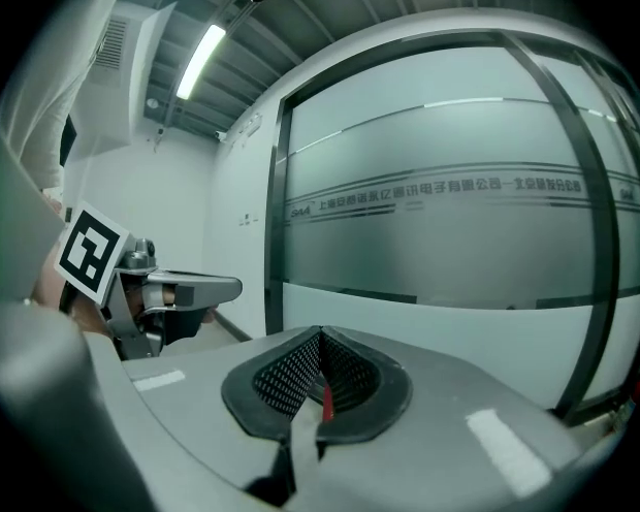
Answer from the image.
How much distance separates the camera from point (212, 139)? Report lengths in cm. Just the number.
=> 229
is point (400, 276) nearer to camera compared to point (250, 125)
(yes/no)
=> yes
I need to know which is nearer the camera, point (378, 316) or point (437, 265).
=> point (437, 265)
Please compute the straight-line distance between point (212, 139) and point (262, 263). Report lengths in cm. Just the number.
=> 313
